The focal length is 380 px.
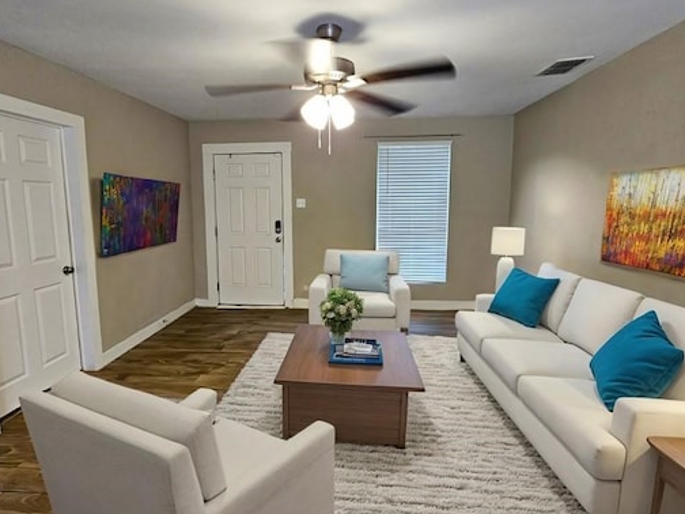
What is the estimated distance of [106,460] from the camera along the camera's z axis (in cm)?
107

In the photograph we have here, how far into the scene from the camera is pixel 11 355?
2601 mm

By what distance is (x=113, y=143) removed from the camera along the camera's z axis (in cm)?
341

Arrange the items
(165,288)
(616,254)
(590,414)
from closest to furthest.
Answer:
(590,414)
(616,254)
(165,288)

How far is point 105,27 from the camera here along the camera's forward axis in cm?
217

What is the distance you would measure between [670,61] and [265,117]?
3.72 metres

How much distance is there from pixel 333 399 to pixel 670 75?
9.17 feet

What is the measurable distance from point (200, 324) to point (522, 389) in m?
3.49

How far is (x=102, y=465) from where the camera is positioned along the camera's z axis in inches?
42.7

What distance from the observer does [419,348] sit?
3.77 meters

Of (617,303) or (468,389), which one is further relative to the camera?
(468,389)

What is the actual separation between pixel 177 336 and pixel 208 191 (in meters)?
1.93

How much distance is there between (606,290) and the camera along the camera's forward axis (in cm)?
259

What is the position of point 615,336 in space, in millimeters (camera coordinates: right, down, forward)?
(1437, 417, 2106)

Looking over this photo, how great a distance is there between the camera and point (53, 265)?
9.63 feet

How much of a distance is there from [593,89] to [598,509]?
2.94 metres

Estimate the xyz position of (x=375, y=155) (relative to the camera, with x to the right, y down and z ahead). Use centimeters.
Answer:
(41, -129, 485)

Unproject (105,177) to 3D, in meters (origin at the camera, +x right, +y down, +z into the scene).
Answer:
(-2.02, -0.68, 3.18)

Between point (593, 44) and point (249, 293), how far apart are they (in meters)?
4.37

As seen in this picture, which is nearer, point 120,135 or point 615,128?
point 615,128

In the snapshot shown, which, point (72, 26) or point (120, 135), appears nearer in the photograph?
point (72, 26)

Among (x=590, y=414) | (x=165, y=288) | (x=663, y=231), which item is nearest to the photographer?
(x=590, y=414)

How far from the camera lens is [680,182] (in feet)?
7.51
